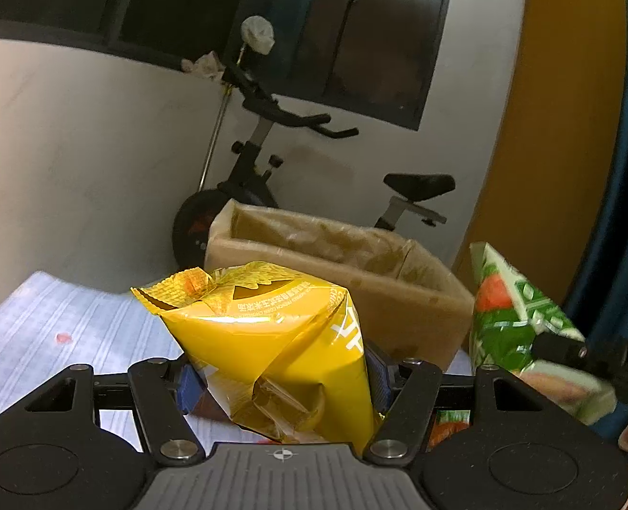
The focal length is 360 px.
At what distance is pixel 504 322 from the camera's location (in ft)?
0.68

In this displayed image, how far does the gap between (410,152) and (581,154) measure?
0.78 m

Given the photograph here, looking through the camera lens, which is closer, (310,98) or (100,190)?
(100,190)

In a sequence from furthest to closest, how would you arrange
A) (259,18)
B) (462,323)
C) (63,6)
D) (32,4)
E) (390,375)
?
(259,18) > (63,6) > (32,4) > (462,323) > (390,375)

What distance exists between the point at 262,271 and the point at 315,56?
174.9 cm

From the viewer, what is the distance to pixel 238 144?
1329 mm

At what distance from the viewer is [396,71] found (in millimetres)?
1397

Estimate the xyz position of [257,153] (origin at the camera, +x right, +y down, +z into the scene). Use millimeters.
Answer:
(-213, -388, 1307)

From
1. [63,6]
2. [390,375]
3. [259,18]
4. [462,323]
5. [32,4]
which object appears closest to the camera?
[390,375]

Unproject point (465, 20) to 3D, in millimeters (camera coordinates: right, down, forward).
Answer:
(666, -987, 1166)

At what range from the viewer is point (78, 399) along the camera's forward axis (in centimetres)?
6.7

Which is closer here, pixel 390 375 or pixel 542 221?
pixel 390 375

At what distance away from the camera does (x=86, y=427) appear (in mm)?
56

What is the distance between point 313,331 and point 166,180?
150.7 cm

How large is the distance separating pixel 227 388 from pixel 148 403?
41mm

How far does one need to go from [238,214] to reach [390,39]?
137.0 centimetres

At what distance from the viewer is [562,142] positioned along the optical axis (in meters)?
0.67

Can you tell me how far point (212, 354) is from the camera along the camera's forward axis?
10.7 centimetres

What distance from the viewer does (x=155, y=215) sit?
144.5cm

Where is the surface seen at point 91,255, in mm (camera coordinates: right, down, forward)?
(-848, -2, 1171)

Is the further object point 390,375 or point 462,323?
point 462,323

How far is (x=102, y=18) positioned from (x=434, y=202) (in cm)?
148.5

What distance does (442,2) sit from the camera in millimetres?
1227
